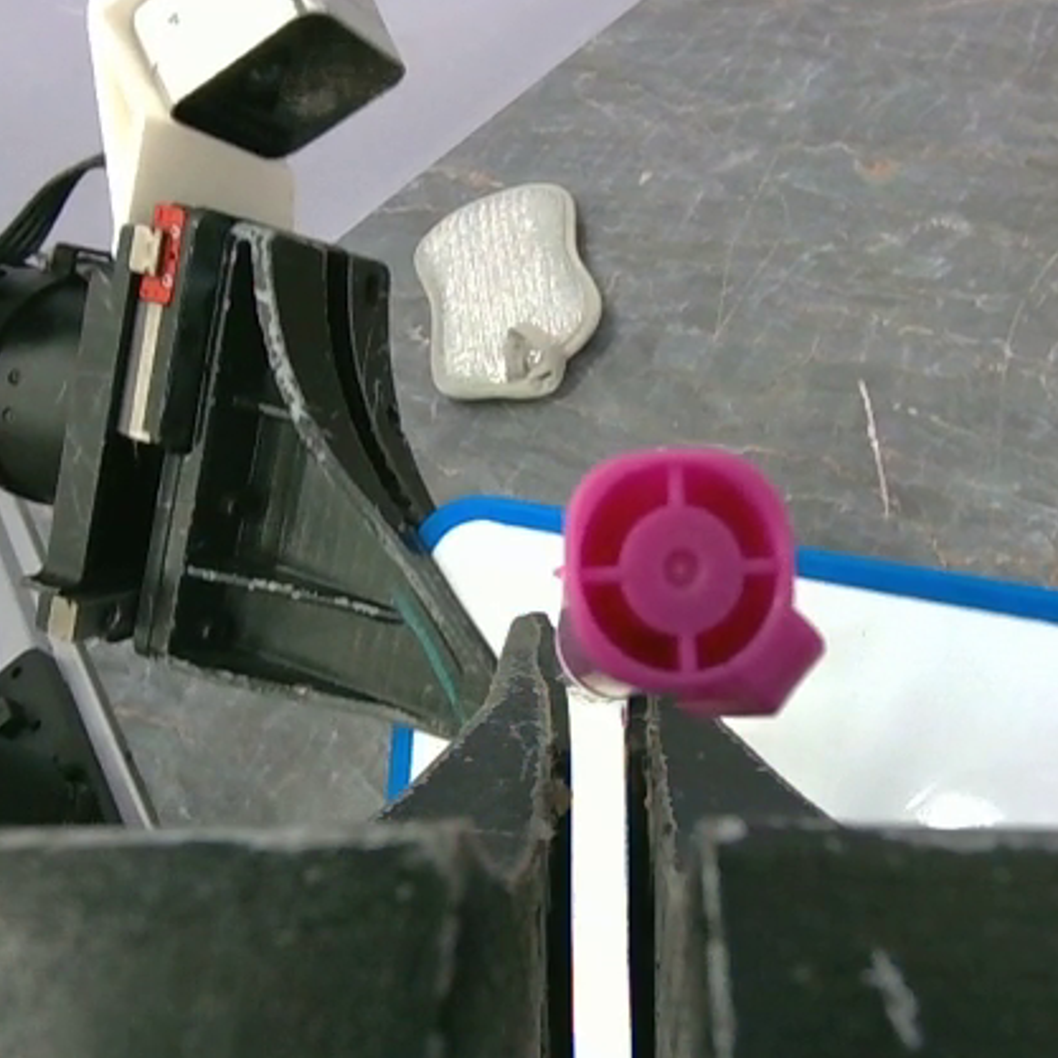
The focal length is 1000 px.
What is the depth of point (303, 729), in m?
0.41
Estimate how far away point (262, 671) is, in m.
0.23
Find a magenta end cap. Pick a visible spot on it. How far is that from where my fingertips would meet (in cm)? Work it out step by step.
Where the fingertips would meet: at (602, 648), depth ≈ 14.9 cm
Magenta end cap: at (681, 544), depth ≈ 7.9 cm
Ahead = object depth − fingertip depth = 7.9 − 14.9 = -7.0 cm
Right of the fingertips ≈ 0.7 cm
Down from the fingertips ≈ -1.7 cm
Total distance = √(ahead² + right² + down²) = √((-7.0)² + 0.7² + (-1.7)²) = 7.2 cm
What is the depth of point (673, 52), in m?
0.60
